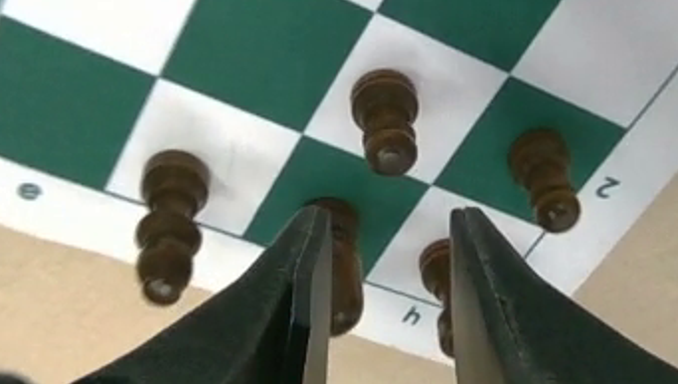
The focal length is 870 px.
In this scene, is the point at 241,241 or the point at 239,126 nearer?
the point at 239,126

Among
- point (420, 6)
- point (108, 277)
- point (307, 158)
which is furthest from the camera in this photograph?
point (108, 277)

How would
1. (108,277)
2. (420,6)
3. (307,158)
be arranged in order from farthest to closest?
(108,277) > (307,158) > (420,6)

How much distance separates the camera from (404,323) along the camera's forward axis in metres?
0.257

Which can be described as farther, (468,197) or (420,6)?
(468,197)

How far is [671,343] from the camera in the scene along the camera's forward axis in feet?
0.889

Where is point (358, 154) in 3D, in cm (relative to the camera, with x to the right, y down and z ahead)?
(0.5, -1.0, 21.9)

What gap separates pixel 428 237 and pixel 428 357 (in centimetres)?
4.8

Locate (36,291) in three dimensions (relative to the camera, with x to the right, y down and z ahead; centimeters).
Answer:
(-8.2, 2.7, 24.4)

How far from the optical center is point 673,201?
0.235 meters

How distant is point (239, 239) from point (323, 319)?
10.8cm

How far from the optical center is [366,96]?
20.2cm

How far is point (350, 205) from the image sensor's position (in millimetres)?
229

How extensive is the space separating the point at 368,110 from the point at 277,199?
4.0 cm

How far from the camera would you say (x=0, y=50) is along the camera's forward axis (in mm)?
197

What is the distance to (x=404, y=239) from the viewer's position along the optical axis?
9.33 inches

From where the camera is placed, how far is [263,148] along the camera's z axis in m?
0.217

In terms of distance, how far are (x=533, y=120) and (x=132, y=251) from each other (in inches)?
4.37

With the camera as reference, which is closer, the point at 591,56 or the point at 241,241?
the point at 591,56

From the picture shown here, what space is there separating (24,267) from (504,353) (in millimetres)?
184

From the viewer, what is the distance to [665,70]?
0.207 meters

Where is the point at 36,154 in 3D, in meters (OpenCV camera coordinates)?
(-0.073, -0.009, 0.215)

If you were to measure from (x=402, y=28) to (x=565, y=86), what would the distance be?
44mm
